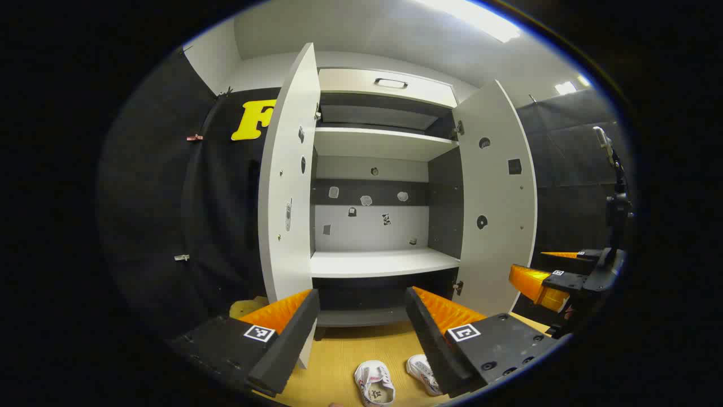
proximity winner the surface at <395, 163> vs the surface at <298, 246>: the surface at <298, 246>
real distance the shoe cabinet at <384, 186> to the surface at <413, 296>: 0.656 m
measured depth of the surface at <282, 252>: 0.235 m
